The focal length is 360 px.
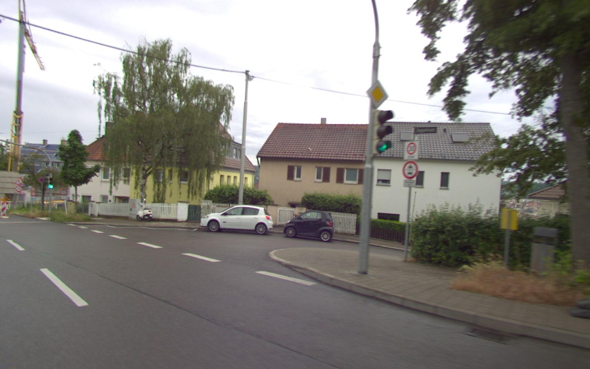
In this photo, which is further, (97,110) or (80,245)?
(97,110)

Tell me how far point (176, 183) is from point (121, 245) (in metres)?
22.5

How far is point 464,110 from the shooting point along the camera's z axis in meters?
8.95

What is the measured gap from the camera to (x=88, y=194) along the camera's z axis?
1490 inches

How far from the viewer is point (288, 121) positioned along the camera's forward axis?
1223 inches

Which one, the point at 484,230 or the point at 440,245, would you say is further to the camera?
the point at 440,245

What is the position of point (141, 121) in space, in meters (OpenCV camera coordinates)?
(-10.21, -4.05, 23.37)

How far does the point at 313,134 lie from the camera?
2844cm

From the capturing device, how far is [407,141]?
2573cm

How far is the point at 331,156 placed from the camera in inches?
993

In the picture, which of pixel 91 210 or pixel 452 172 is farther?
pixel 91 210

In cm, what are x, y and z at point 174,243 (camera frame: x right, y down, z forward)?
(-385, 182, 1119)

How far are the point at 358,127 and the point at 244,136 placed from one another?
10.7m

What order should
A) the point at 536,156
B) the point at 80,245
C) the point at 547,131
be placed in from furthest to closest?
1. the point at 536,156
2. the point at 547,131
3. the point at 80,245

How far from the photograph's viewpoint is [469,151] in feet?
76.9

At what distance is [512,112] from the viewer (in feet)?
39.2

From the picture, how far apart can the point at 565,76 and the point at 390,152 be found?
18.6 m

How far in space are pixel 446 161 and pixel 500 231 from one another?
1480 cm

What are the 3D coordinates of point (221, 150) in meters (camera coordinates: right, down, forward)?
(-5.21, -2.30, 24.95)

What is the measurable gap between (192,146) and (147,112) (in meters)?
4.29

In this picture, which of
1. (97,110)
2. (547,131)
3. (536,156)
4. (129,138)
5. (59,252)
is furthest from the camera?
(97,110)

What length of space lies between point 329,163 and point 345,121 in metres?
5.82

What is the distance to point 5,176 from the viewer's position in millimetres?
37800
